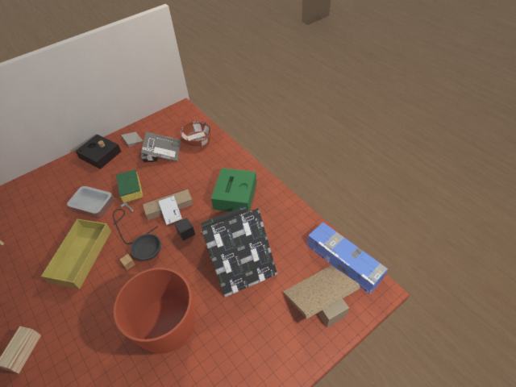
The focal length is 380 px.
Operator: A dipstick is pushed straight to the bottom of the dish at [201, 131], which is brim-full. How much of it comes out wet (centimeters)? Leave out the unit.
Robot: 3.6
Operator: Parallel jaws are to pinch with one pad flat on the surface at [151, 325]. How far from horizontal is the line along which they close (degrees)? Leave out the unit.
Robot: 90
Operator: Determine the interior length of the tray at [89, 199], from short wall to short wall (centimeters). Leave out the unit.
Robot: 9.7
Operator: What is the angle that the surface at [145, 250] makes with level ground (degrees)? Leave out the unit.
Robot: 0
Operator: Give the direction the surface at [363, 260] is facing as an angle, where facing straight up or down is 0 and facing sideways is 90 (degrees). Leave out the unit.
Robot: 0
